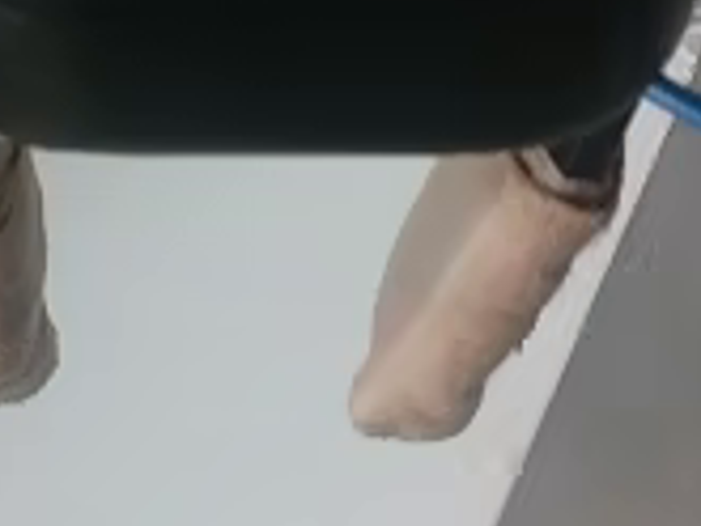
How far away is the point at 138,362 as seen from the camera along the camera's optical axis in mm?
1225

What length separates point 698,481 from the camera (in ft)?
1.15

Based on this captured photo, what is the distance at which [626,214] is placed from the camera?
39.8 cm

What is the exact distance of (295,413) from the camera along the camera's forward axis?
1156 mm

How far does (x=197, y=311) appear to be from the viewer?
4.076 ft

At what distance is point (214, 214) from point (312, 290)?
0.486ft

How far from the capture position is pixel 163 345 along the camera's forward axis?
1230 millimetres

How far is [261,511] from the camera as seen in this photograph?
3.636 feet

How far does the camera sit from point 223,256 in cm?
127.2

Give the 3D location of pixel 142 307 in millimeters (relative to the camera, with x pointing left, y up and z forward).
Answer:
(204, -44, 1260)

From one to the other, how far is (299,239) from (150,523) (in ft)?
1.03

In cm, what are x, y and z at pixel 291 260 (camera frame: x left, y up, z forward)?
(5.7, 0.2, 125.1)

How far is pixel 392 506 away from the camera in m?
1.08

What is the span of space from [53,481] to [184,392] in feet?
0.49

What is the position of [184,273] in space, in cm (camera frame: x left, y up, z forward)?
(16.3, -1.0, 127.2)
